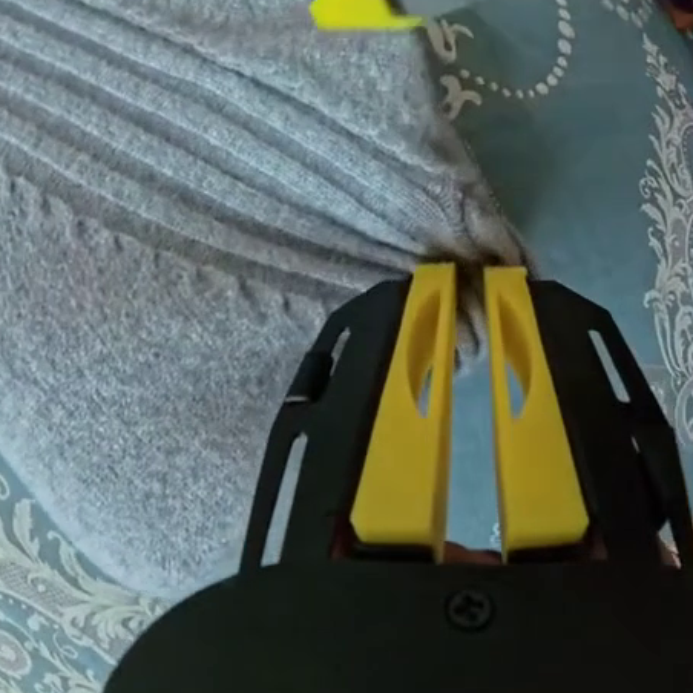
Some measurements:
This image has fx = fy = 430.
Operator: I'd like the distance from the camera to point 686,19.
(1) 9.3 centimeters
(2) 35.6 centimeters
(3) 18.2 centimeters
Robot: (2) 35.6 centimeters
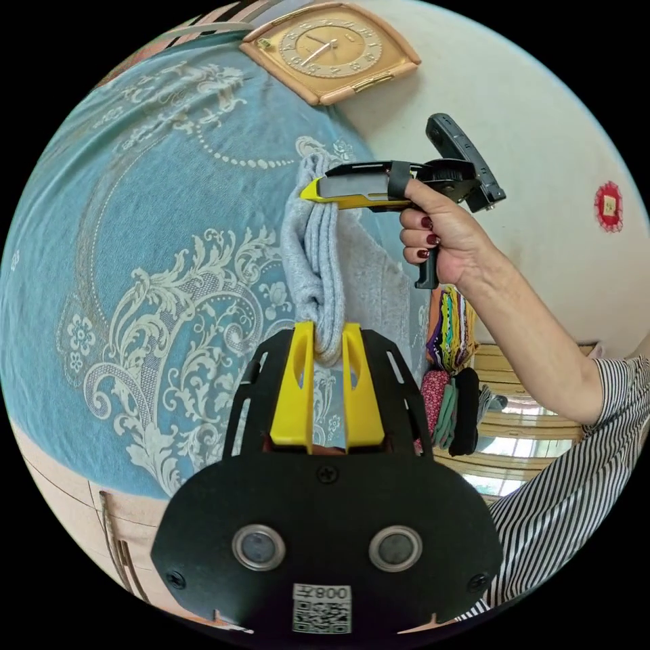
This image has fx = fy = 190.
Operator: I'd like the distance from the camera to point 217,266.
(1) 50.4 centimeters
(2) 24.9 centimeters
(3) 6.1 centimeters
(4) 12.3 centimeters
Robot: (2) 24.9 centimeters
